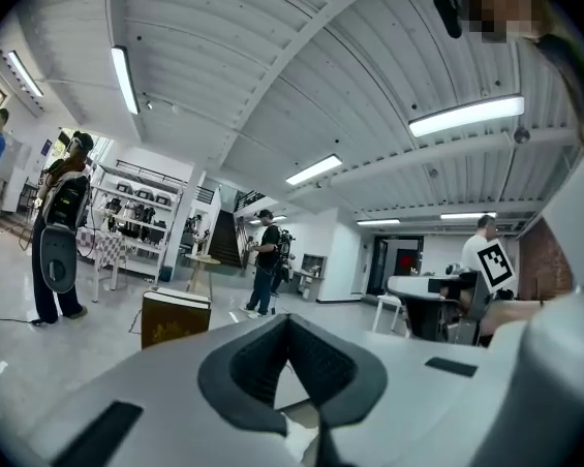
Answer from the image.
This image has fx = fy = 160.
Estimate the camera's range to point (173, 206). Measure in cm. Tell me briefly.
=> Close to 247 cm.
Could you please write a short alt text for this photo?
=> A wide-angle view from a gripper shows people working in a bright, white workshop with a ribbed ceiling.
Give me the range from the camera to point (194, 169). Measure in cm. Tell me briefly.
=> Maybe 299 cm.
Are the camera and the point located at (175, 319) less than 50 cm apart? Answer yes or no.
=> yes
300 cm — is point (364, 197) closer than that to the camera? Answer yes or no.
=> no
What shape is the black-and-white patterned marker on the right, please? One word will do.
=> Square
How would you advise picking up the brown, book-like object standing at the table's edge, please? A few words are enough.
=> Grip it gently by its sides.
